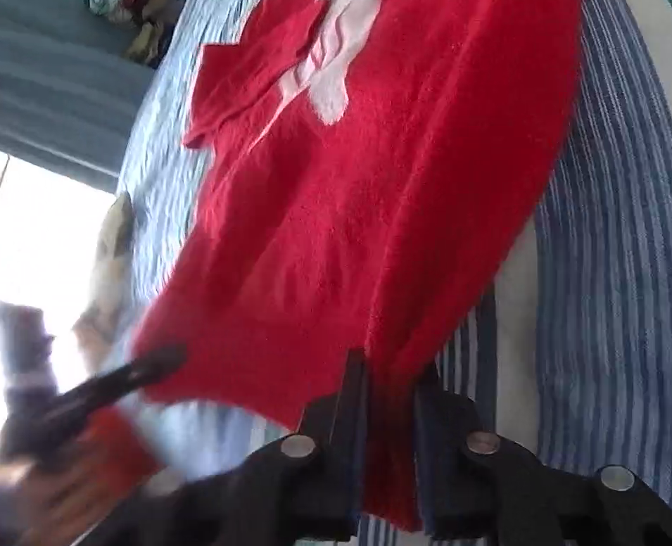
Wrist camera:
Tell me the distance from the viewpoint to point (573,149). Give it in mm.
Roughly 110 millimetres.
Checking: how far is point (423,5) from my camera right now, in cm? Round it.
Maybe 17 centimetres.
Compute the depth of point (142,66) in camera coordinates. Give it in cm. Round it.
That's 183 centimetres.
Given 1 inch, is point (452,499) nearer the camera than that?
No.
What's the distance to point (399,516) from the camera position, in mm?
Around 103 millimetres.
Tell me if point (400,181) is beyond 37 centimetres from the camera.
No.
